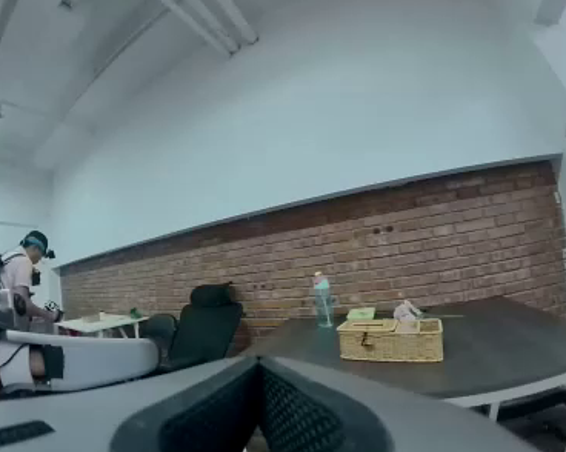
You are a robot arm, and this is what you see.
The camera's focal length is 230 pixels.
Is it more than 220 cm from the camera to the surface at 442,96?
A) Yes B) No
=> B)
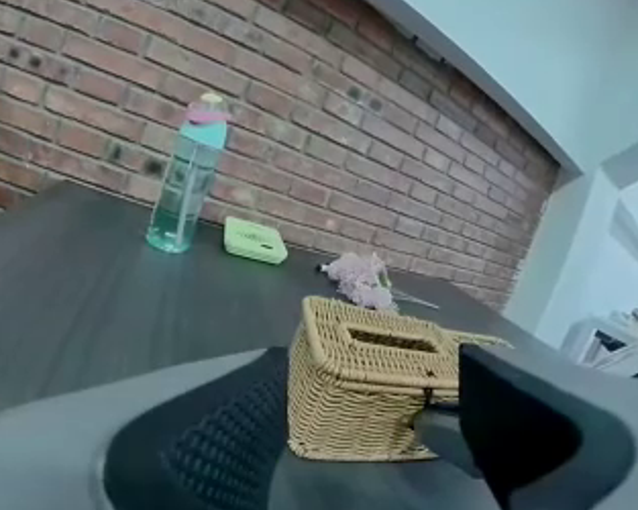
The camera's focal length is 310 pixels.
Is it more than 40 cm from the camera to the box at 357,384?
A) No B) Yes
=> A)
